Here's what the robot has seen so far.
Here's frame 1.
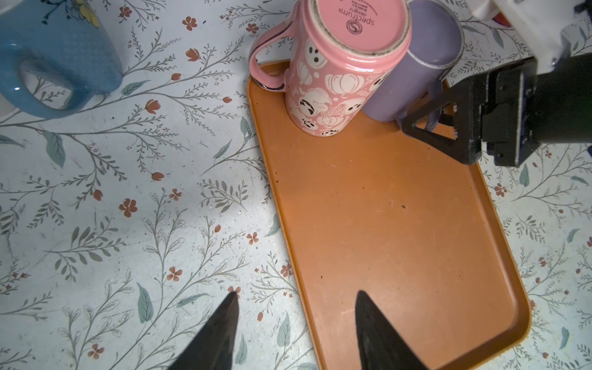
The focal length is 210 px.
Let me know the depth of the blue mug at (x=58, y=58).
6.5 in
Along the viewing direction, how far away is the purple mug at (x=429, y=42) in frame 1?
7.7 in
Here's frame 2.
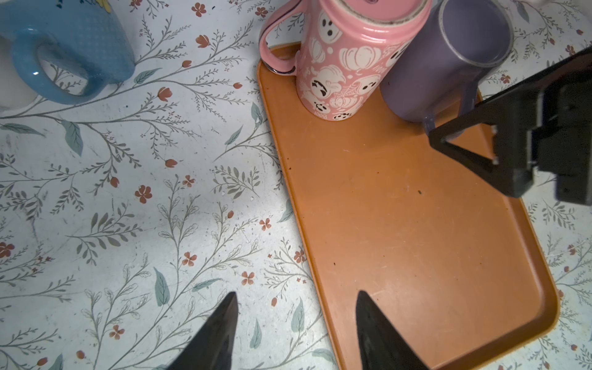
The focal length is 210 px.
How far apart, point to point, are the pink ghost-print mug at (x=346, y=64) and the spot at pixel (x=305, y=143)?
3.8 in
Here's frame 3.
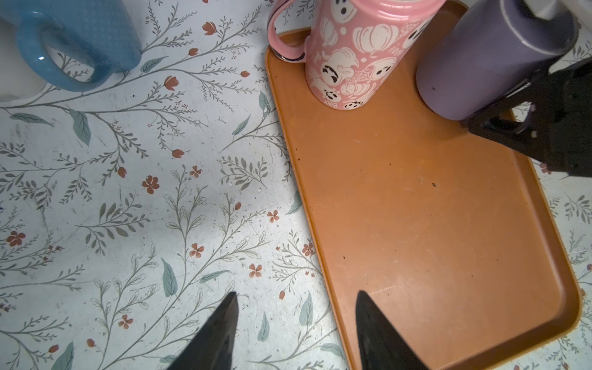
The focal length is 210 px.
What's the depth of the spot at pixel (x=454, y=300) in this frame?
8.8 in
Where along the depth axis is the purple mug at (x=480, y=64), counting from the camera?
7.1 in
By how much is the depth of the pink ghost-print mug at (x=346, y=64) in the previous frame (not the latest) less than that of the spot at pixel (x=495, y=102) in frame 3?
1.6 in
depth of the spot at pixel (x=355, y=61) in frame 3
6.4 in
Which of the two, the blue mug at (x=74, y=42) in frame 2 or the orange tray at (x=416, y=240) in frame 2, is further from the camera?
the orange tray
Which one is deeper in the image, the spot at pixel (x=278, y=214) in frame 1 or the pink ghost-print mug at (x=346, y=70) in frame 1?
the spot at pixel (x=278, y=214) in frame 1
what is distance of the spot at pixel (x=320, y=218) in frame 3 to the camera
8.7 in
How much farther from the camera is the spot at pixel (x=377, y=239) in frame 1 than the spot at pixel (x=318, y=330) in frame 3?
1.3 in
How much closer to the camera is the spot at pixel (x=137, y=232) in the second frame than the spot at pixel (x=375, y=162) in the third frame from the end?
2.0 in
